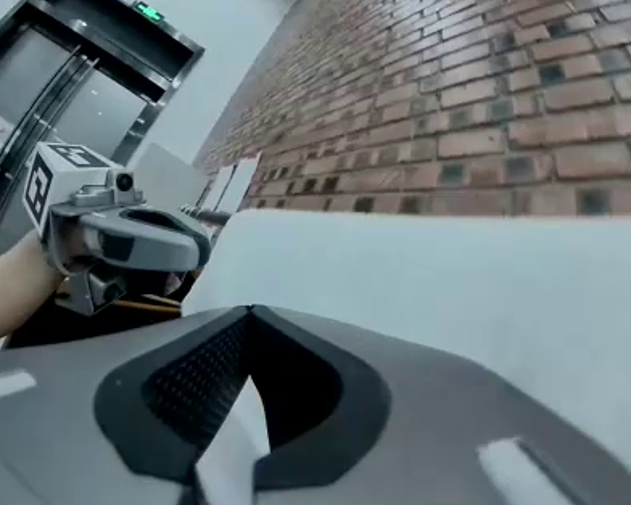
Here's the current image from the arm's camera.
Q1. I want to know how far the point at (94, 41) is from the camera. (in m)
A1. ~1.02 metres

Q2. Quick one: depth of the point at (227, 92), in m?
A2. ~2.08 metres

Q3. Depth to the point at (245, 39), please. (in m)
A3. ~2.06 metres

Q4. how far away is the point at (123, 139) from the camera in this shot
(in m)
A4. ~1.61 metres

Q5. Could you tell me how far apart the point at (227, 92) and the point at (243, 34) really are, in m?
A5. ~0.87 metres

